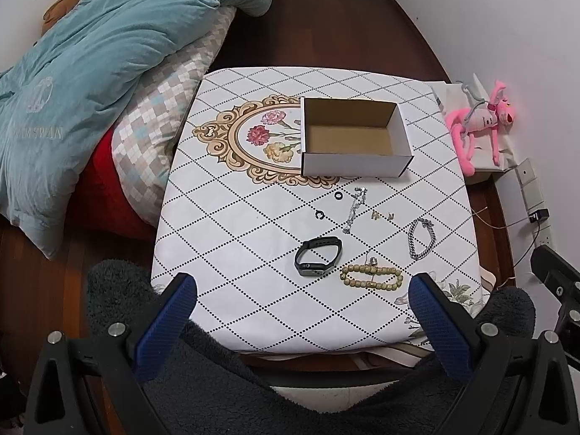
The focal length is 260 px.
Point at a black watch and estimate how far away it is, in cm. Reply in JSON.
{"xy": [306, 269], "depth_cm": 37.2}
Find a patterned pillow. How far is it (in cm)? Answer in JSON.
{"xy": [148, 129], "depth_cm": 45.2}
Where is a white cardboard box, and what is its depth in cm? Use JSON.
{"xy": [348, 138], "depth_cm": 47.9}
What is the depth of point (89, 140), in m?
0.373
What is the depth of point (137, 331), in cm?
6.5
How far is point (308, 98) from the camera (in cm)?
43.2
